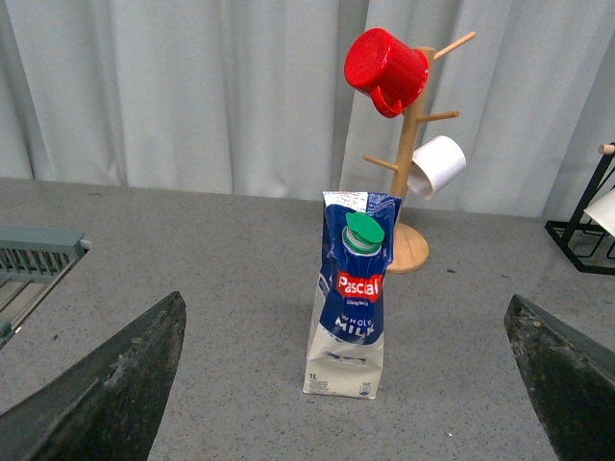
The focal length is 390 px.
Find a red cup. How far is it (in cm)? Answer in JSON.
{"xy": [389, 71], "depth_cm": 40.3}
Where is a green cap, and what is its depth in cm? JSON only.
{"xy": [363, 234], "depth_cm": 28.8}
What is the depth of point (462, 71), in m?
0.578
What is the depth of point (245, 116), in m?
0.653
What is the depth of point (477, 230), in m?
0.673
